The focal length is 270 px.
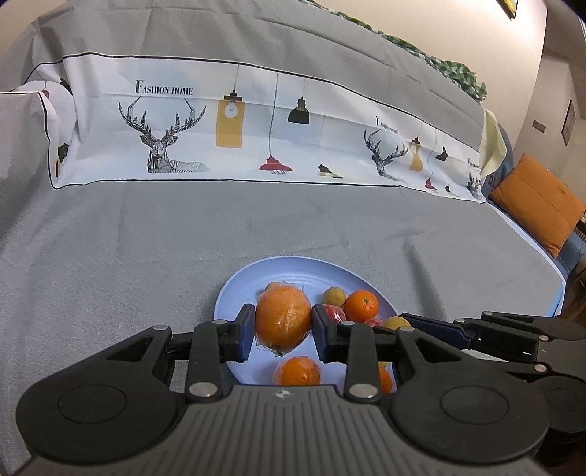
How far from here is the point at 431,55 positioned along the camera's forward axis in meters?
0.789

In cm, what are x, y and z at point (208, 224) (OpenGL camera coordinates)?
(-10.8, 2.9, -37.1)

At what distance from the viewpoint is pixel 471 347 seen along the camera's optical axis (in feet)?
0.448

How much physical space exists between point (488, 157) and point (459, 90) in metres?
0.416

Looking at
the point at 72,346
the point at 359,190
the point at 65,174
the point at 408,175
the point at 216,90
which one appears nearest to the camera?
the point at 72,346

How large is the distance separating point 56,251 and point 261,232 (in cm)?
28.3

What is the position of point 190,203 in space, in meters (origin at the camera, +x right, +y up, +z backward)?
(-0.147, 0.064, -0.399)

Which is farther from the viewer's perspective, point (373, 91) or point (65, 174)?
point (373, 91)

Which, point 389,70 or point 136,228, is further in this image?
point 389,70

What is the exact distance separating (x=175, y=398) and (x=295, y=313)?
0.093m

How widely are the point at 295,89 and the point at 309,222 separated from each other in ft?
1.166

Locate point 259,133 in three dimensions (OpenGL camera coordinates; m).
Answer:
(-0.062, 0.261, -0.596)

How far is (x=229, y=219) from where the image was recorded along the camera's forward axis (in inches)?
15.62

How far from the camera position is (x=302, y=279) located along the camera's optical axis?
0.318 m

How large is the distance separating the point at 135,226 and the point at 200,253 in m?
0.100

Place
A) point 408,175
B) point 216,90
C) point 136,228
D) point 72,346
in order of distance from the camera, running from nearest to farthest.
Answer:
point 72,346 → point 136,228 → point 216,90 → point 408,175

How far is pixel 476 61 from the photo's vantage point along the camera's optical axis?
2.778ft

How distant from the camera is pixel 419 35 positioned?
2.395ft

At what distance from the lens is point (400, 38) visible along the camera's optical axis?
0.700 m

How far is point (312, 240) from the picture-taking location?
16.01 inches

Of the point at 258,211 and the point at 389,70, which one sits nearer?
the point at 258,211

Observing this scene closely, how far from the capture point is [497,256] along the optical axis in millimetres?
572

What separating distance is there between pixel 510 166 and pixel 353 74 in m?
1.281
